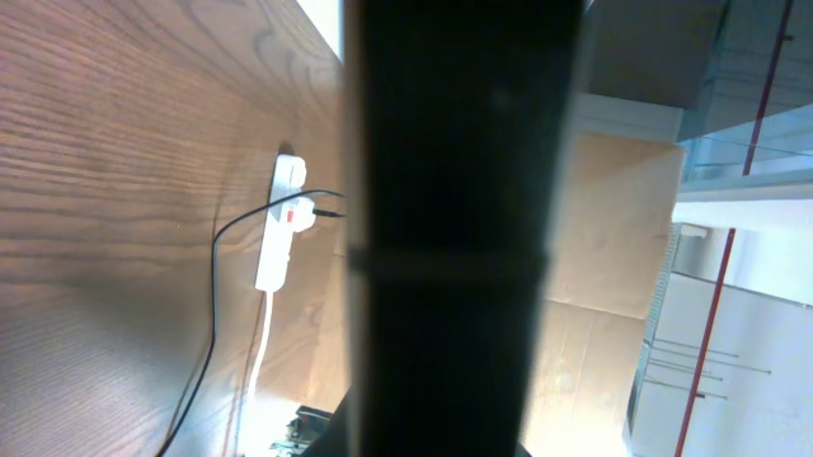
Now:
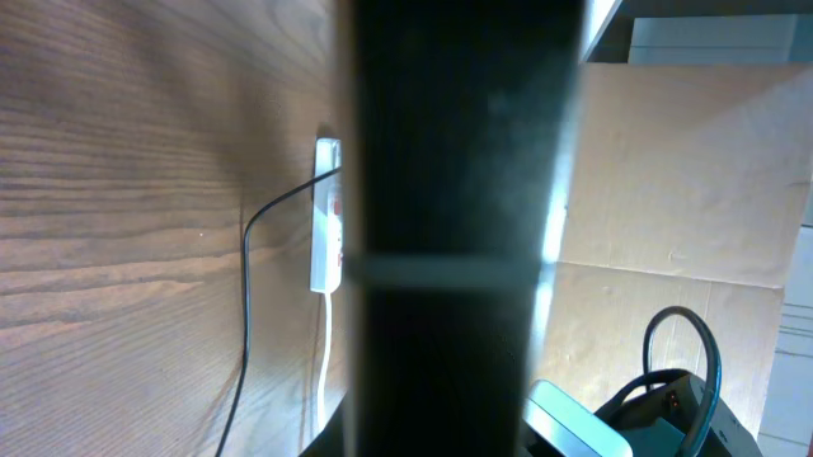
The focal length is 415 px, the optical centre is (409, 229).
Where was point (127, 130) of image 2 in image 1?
[139, 135]
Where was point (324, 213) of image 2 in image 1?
[277, 220]
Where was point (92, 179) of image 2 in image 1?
[109, 172]
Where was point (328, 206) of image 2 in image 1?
[281, 214]
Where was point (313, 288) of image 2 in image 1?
[257, 286]
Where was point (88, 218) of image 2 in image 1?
[101, 204]
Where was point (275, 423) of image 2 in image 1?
[209, 406]
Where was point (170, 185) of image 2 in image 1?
[162, 183]
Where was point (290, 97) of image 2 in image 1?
[261, 117]
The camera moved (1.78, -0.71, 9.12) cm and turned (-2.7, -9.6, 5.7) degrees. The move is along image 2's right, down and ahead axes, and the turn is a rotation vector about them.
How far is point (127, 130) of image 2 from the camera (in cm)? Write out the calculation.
In image 1: (139, 135)
Lens distortion: small
With the camera's turn undone = (139, 135) rotated by (2.7, 9.6, -5.7) degrees = (219, 145)
Parallax in x = 219 - 127 = 92 px
Pixels from centre = 219 - 409 = -190 px
Depth = (focal length * move right - pixels from centre * move ahead) / parallax = (415 * 1.78 - (-190) * 9.12) / 92 = (738.7 - (-1732.8)) / 92 = 2471.5 / 92 = 26.9 cm
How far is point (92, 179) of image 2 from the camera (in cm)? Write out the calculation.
In image 1: (109, 172)
Lens distortion: small
With the camera's turn undone = (109, 172) rotated by (2.7, 9.6, -5.7) degrees = (198, 183)
Parallax in x = 198 - 92 = 106 px
Pixels from centre = 198 - 409 = -211 px
Depth = (focal length * move right - pixels from centre * move ahead) / parallax = (415 * 1.78 - (-211) * 9.12) / 106 = (738.7 - (-1924.32)) / 106 = 2663.02 / 106 = 25.1 cm
